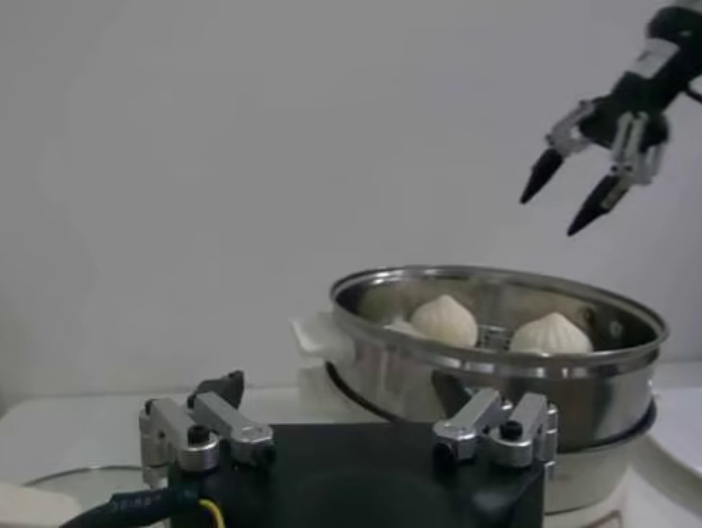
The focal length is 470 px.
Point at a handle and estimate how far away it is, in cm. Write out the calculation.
Location: (325, 345)
Edge pixels: (295, 337), (350, 337)
Span in the image = 350 - 295 = 55 px
Real span: about 4.9 cm
Distance from the camera = focal length * real span / span in the image = 470 * 4.9 / 55 = 41.9 cm
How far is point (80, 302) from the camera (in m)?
0.670
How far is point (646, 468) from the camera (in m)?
0.552
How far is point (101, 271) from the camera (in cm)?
66.5
